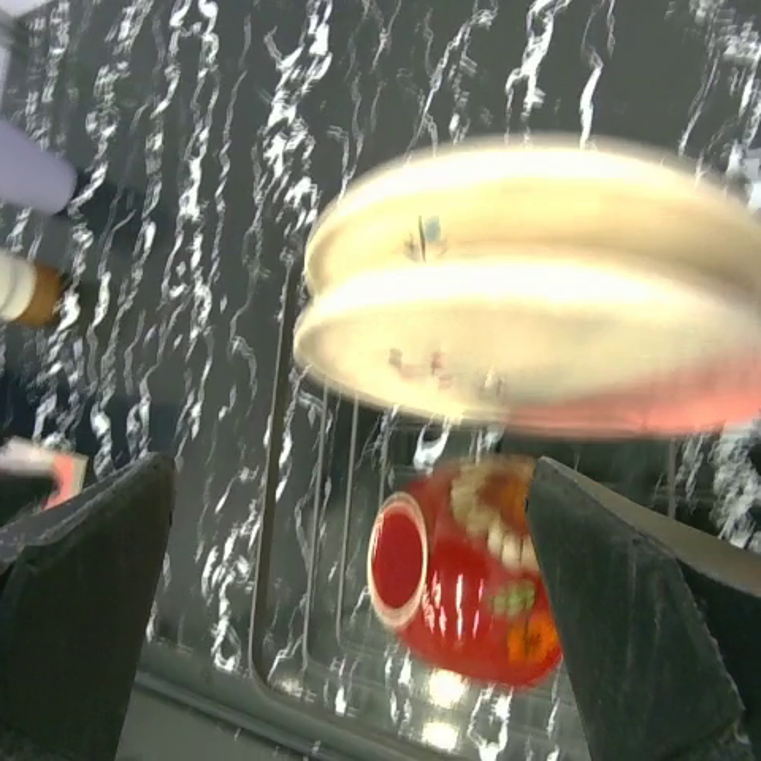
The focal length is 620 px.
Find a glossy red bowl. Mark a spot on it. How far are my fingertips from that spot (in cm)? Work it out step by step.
Where the fingertips would meet: pixel (344, 468), depth ≈ 14.9 cm
Glossy red bowl: pixel (452, 571), depth ≈ 27.1 cm
Ahead = object depth − fingertip depth = 27.1 − 14.9 = 12.2 cm
Right of the fingertips ≈ 4.6 cm
Down from the fingertips ≈ 6.1 cm
Distance = √(ahead² + right² + down²) = √(12.2² + 4.6² + 6.1²) = 14.4 cm
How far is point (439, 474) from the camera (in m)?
0.313
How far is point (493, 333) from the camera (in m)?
0.247
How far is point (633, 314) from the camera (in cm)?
19.0
